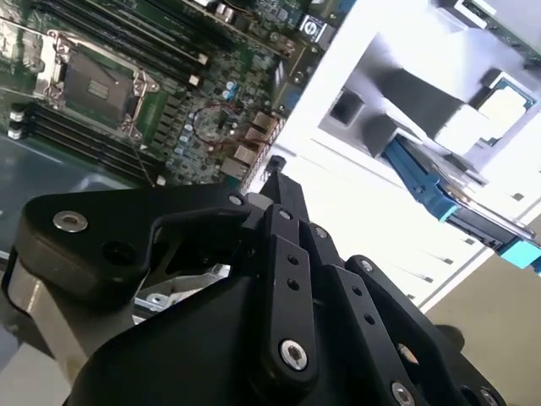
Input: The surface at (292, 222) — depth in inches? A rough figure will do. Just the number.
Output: 5
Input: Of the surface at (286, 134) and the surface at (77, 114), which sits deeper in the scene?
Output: surface at (77, 114)
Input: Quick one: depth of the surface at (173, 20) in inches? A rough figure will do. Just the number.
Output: 11
